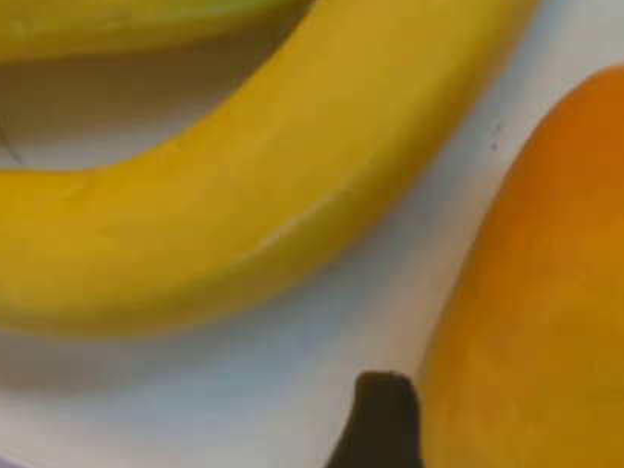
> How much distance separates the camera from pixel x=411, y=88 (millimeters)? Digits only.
175
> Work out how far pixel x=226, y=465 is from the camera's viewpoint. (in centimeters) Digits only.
21.4
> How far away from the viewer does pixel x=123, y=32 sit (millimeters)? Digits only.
188
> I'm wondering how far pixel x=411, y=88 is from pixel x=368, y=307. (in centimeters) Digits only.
5.6
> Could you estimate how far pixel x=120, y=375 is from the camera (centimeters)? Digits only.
21.4
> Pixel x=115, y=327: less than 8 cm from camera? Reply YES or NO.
NO.
